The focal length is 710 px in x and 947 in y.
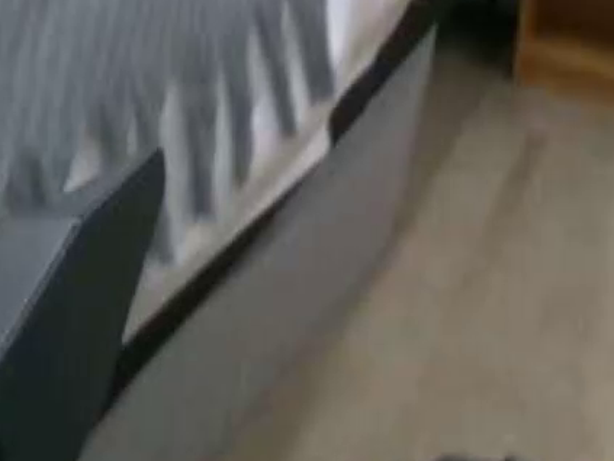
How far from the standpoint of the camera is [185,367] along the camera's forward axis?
2.226ft

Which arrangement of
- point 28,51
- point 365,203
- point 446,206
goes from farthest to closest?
point 446,206 > point 365,203 > point 28,51

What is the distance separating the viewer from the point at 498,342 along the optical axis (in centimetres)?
95.3

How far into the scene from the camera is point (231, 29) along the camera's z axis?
49.1 centimetres

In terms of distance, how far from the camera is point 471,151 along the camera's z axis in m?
1.356

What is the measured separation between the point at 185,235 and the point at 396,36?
2.126 ft

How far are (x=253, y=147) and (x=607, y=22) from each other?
1498mm

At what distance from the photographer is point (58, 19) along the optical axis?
37.2 centimetres

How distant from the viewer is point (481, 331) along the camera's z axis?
38.09 inches

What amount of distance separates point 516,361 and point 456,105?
2.190 feet

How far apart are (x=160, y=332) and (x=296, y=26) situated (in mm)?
217

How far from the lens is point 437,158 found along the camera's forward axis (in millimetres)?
1332

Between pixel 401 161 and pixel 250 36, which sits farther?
pixel 401 161

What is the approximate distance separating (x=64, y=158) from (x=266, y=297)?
0.428 m

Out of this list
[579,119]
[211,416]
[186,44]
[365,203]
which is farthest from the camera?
[579,119]

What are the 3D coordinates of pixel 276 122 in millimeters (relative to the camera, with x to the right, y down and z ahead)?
(-22, -63, 551)

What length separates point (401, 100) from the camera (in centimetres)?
104.8

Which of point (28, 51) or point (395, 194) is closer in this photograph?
point (28, 51)

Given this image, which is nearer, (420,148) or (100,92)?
(100,92)

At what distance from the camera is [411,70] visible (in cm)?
110.6

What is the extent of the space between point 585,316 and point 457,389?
0.244m

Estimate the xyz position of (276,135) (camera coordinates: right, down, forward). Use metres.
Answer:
(-0.022, -0.056, 0.552)

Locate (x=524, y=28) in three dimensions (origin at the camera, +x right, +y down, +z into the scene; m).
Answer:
(0.499, -0.347, 1.573)
